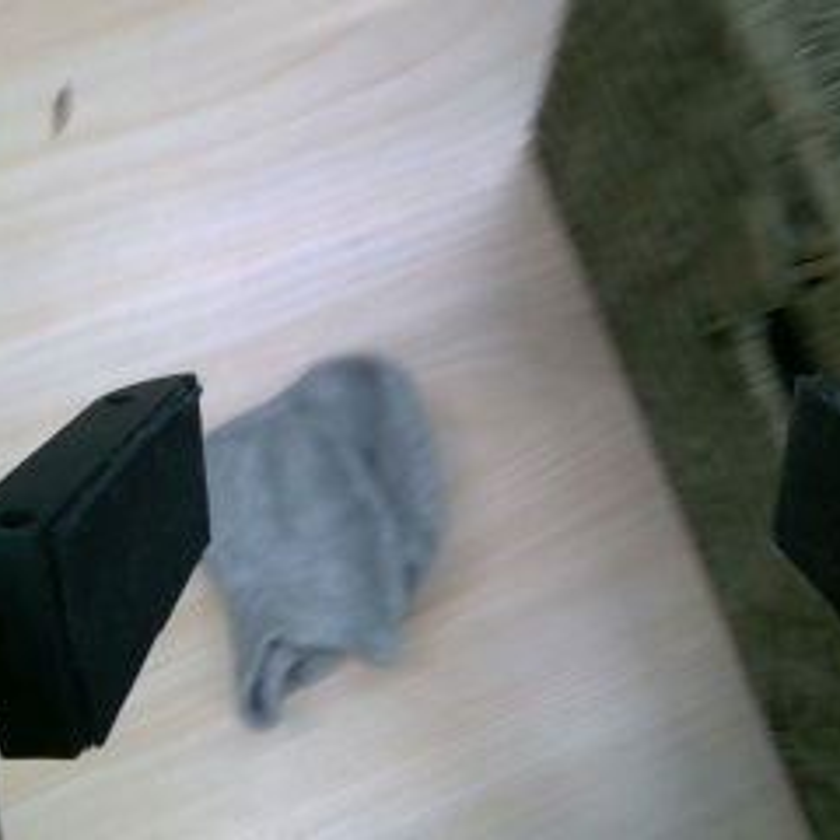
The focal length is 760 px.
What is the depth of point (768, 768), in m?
0.227
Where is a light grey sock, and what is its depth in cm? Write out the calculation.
Location: (323, 474)
Edge pixels: (293, 387), (354, 657)
Span in the image = sqrt((354 - 293)^2 + (657 - 387)^2) = 277 px
Actual span: about 8.3 cm
Distance = focal length * actual span / span in the image = 760 * 8.3 / 277 = 22.8 cm
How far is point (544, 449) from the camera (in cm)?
23.5
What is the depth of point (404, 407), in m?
0.229
